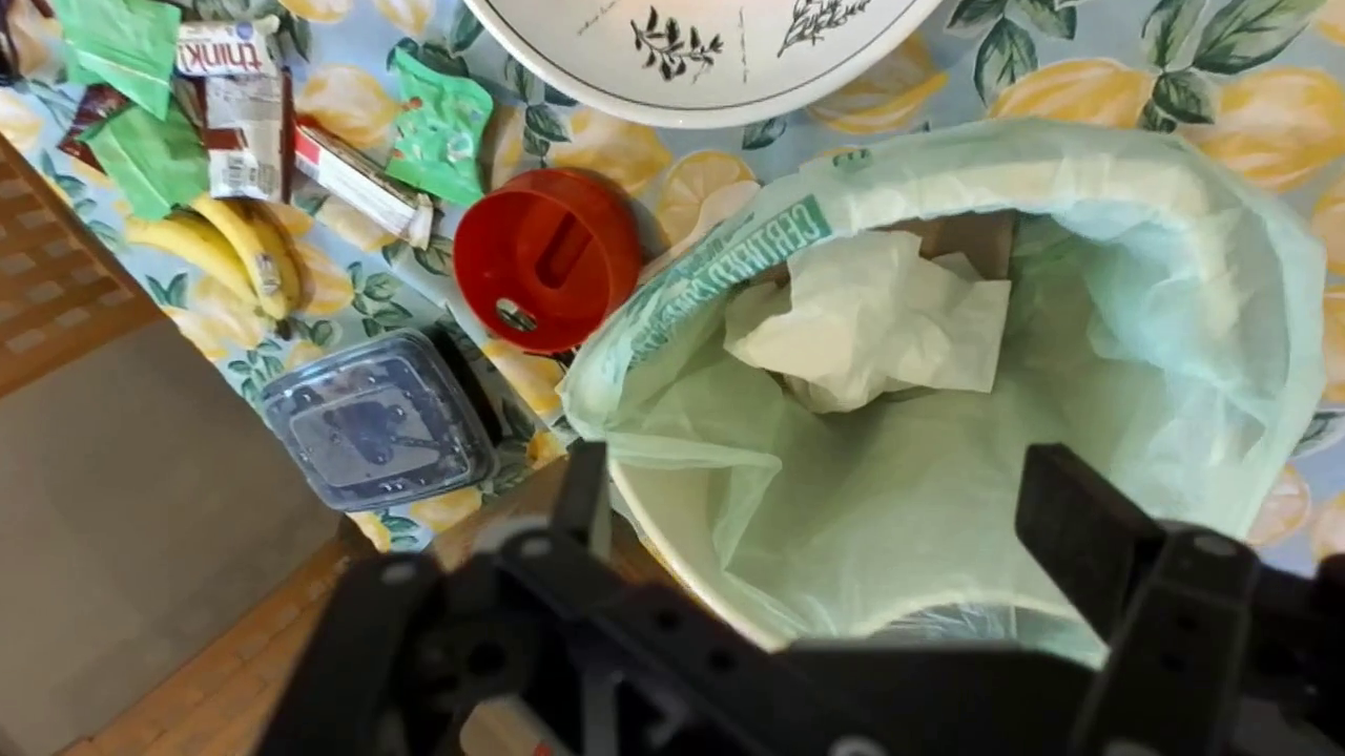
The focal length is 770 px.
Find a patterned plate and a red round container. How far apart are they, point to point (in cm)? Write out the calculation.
Patterned plate: pixel (684, 64), depth: about 46.5 cm
Red round container: pixel (549, 239), depth: about 58.0 cm
Offset in the image plane: about 13.2 cm
Depth offset = 58.0 - 46.5 = 11.5 cm
Straight-line distance = sqrt(offset in the image plane^2 + depth offset^2) = sqrt(13.2^2 + 11.5^2) = 17.5 cm
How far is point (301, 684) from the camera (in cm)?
8.7
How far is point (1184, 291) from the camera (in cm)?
26.7
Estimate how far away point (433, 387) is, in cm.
62.8
